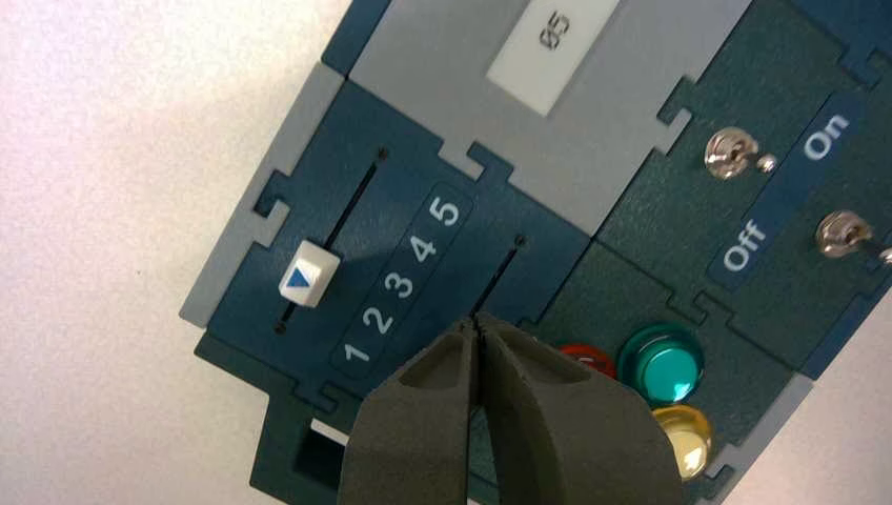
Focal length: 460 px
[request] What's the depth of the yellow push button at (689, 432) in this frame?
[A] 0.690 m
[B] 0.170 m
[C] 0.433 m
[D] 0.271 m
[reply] [B]
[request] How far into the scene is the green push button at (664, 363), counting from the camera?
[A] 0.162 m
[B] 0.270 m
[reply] [A]
